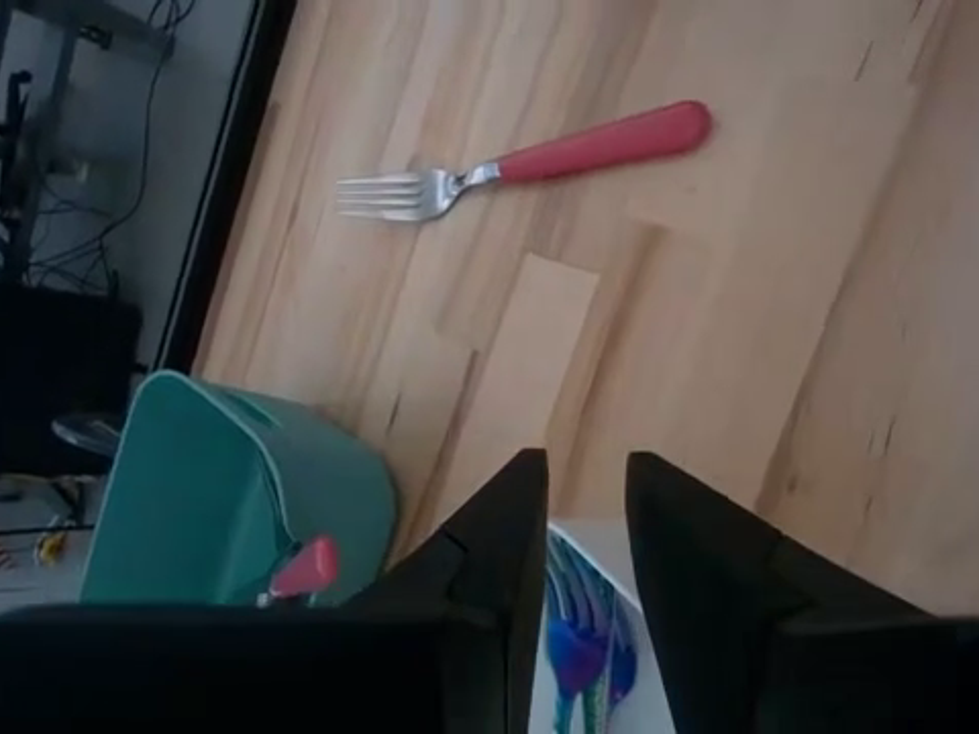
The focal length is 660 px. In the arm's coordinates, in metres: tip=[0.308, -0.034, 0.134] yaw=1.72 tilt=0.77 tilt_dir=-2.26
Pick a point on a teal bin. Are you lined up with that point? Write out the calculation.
Teal bin: pixel (243, 480)
Where the gripper would land if lowered straight down: (794, 494)
Error right in the picture: about -0.314 m
Error up in the picture: about 0.011 m
Picture right, in the arm's axes = (cos(yaw), sin(yaw)) = (cos(1.72), sin(1.72)) = (-0.149, 0.989)
Picture up, in the arm's axes = (-sin(yaw), cos(yaw)) = (-0.989, -0.149)
Move = error right * picture right + error up * picture up = -0.314 * (-0.149, 0.989) + 0.011 * (-0.989, -0.149) = (0.036, -0.312) m
New position = tip + move = (0.308, -0.034) + (0.036, -0.312) = (0.344, -0.346) m
Length of the move = sqrt(0.036^2 + (-0.312)^2) = 0.314 m
Lined up (within 0.02 m)? 0.314 >= 0.02, so no
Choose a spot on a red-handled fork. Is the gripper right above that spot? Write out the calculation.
Red-handled fork: pixel (398, 196)
Where the gripper would land if lowered straight down: (794, 494)
Error right in the picture: about -0.189 m
Error up in the picture: about 0.159 m
Picture right, in the arm's axes = (cos(yaw), sin(yaw)) = (cos(1.72), sin(1.72)) = (-0.149, 0.989)
Picture up, in the arm's axes = (-sin(yaw), cos(yaw)) = (-0.989, -0.149)
Move = error right * picture right + error up * picture up = -0.189 * (-0.149, 0.989) + 0.159 * (-0.989, -0.149) = (-0.129, -0.211) m
New position = tip + move = (0.308, -0.034) + (-0.129, -0.211) = (0.179, -0.245) m
Length of the move = sqrt((-0.129)^2 + (-0.211)^2) = 0.247 m
Lined up (within 0.02 m)? 0.247 >= 0.02, so no
